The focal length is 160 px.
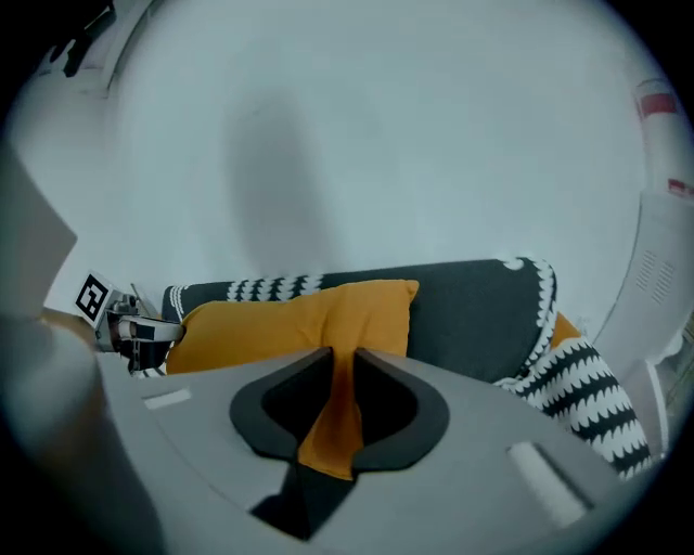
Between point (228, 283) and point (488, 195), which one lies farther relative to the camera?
point (228, 283)

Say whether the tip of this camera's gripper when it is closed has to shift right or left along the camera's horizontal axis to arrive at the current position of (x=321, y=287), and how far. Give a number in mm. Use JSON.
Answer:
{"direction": "left", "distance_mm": 42}

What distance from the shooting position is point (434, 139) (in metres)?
0.210

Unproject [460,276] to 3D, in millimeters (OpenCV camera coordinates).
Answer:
(181, 6, 229)

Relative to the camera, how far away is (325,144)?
0.255 metres

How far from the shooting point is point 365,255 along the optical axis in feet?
1.069

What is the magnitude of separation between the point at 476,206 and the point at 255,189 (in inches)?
17.88

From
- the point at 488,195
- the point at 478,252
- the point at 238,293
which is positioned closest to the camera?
the point at 488,195

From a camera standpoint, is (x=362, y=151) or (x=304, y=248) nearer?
(x=362, y=151)

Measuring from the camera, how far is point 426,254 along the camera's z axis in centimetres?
29.4

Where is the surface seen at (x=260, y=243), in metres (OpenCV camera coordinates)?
(-0.212, -0.074, 0.381)

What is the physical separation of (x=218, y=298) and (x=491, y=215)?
0.716 m

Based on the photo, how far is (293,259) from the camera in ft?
1.229

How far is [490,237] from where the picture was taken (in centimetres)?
24.9

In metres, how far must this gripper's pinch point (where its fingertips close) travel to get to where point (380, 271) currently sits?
0.223

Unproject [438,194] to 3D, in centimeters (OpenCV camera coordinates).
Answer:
(16.2, -13.7, 24.8)

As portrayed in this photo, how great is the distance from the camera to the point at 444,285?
0.747 feet

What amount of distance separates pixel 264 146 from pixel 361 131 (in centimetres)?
20.7

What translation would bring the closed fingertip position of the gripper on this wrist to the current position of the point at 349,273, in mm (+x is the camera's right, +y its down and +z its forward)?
(15, -51, 222)

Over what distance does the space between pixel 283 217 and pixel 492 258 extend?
444 mm

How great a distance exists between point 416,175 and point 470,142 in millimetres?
117

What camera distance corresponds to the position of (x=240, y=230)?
1.249 feet

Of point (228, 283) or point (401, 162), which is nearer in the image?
point (401, 162)

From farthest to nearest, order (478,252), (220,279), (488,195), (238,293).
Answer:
(220,279) → (238,293) → (478,252) → (488,195)

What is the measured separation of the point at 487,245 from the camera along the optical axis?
0.256 meters

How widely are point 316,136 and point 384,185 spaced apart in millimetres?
160
